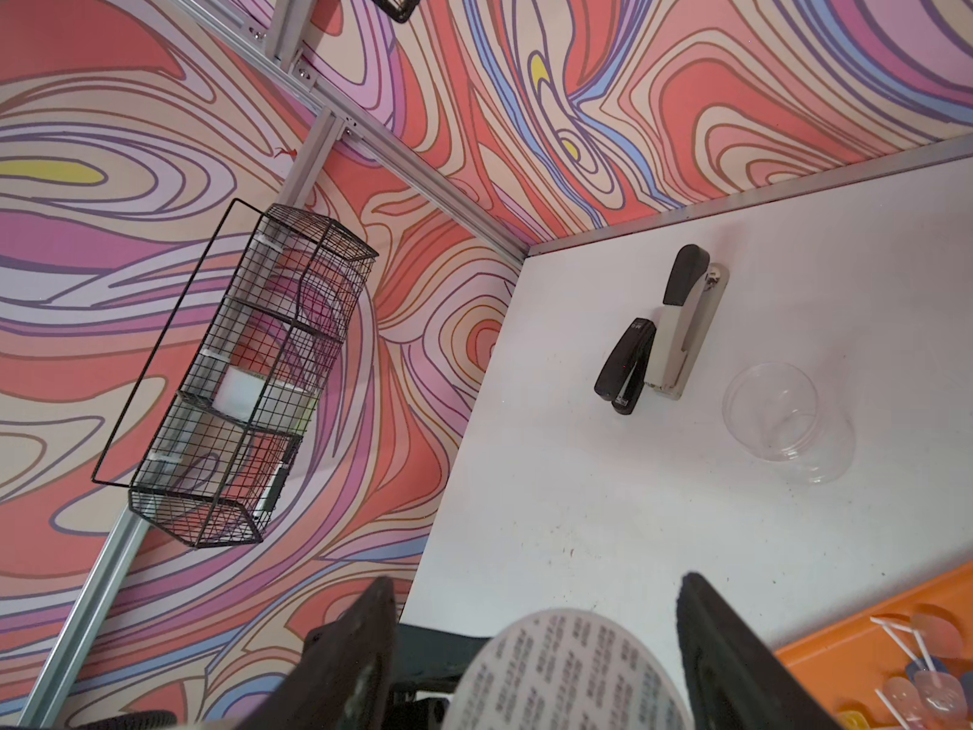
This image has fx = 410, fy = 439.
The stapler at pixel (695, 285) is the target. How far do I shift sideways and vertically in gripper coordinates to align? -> Go 16.2 centimeters right and 3.6 centimeters down.
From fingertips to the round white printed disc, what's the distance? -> Approximately 1.5 centimeters.
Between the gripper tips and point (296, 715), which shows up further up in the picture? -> In the picture, the gripper tips appear further up.
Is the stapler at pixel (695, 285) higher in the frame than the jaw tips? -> Yes.
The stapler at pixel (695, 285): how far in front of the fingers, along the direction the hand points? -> About 36.4 centimeters, forward only.
